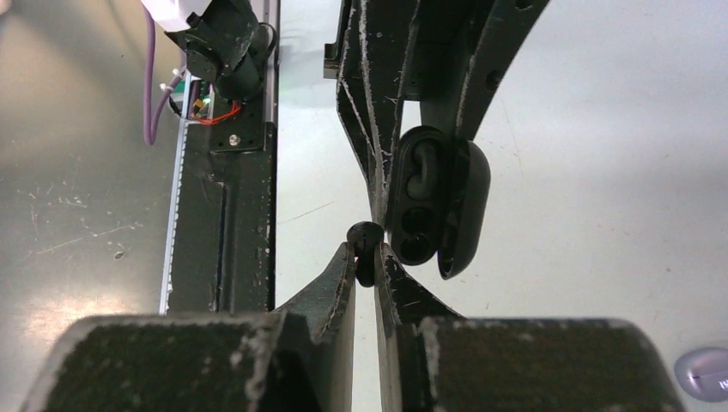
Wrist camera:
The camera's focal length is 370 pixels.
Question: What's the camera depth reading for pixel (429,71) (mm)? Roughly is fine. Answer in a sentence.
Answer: That's 170 mm.

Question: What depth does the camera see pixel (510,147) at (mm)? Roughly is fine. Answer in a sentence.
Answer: Pixel (510,147) sits about 470 mm away.

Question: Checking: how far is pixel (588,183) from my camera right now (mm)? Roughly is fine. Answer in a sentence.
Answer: That's 451 mm.

